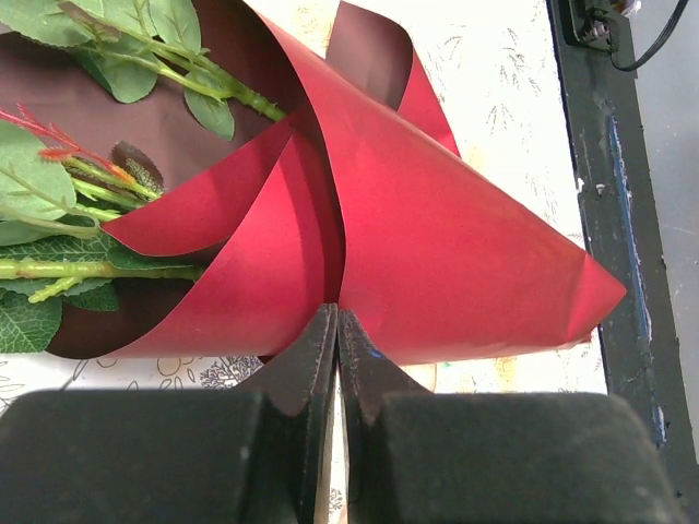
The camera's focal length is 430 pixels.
[request] How far is pixel <623, 59> away from pixel <571, 62>?
A: 1.6 inches
B: 3.4 inches
[reply] B: 3.4 inches
[request] Pixel <623, 59> and pixel <185, 284>: which one is nearer to the camera?
A: pixel <185, 284>
B: pixel <623, 59>
[reply] A: pixel <185, 284>
[request] How far would I have to move to get from pixel <382, 122> to pixel <501, 106> in a straight line?
A: 7.8 inches
B: 16.3 inches
[reply] A: 7.8 inches
[request] Give the depth of pixel <382, 122> relative to the camera.
A: 6.2 inches
B: 3.5 inches
[reply] A: 6.2 inches
